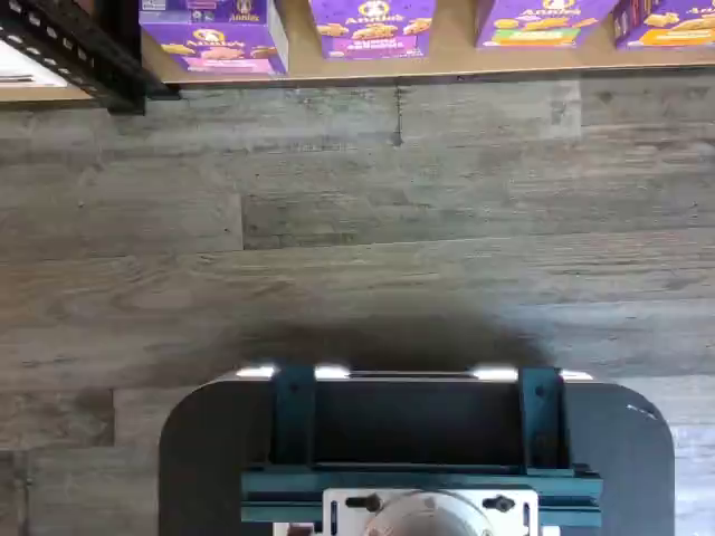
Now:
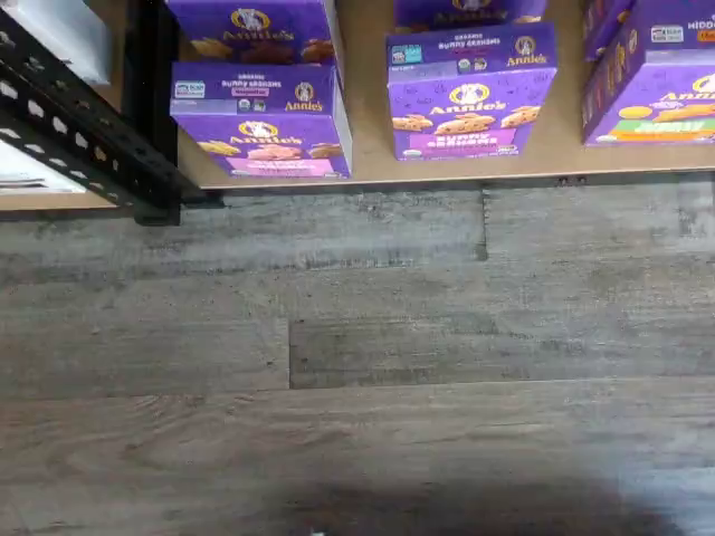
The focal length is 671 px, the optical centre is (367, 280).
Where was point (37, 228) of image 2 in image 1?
[25, 117]
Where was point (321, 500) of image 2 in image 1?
[270, 334]
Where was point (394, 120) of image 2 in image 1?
[318, 27]
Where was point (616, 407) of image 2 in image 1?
[496, 259]
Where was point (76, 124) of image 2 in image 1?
[63, 30]
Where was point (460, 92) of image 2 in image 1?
[366, 7]
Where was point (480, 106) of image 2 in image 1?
[384, 18]
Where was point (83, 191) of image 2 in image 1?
[64, 85]
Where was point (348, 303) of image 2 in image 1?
[288, 180]
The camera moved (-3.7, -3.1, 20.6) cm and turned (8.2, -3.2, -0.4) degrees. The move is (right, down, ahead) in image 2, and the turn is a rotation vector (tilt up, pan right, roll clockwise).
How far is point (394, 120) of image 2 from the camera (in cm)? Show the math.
Match in image 1: (318, 27)
Lens distortion: small
With the camera's turn undone = (318, 27) rotated by (-8.2, 3.2, 0.4) degrees = (358, 132)
Shift in x = 358 − 394 = -36 px
Pixels from centre = 358 − 367 = -9 px
Depth = (focal length × move right − pixels from centre × move ahead) / shift = (671 × (-3.7) − (-9) × 20.6) / (-36) = (-2482.7 − (-185.4)) / (-36) = -2297.3 / (-36) = 63.8 cm
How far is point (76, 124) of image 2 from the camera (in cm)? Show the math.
Match in image 1: (63, 30)
Lens distortion: small
With the camera's turn undone = (63, 30) rotated by (-8.2, 3.2, 0.4) degrees = (120, 137)
Shift in x = 120 − 76 = 44 px
Pixels from centre = 120 − 367 = -247 px
Depth = (focal length × move right − pixels from centre × move ahead) / shift = (671 × (-3.7) − (-247) × 20.6) / 44 = (-2482.7 − (-5088.2)) / 44 = 2605.5 / 44 = 59.2 cm
